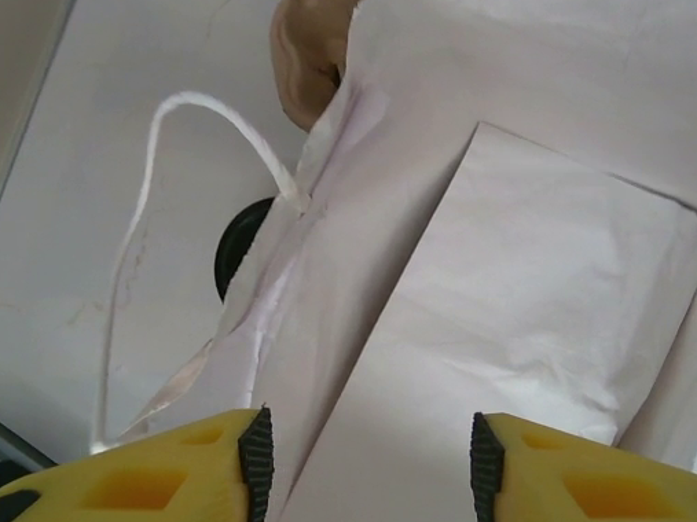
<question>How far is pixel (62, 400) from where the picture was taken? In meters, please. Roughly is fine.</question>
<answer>0.49 meters.</answer>
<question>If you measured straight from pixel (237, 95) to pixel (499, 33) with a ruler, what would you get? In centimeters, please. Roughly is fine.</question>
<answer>36 centimeters.</answer>
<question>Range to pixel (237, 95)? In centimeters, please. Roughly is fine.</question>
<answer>46 centimeters.</answer>
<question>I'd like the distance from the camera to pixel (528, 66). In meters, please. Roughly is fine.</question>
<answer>0.15 meters.</answer>
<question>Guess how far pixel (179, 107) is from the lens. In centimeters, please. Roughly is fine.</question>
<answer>48 centimeters.</answer>
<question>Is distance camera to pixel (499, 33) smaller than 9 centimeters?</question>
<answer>Nope.</answer>
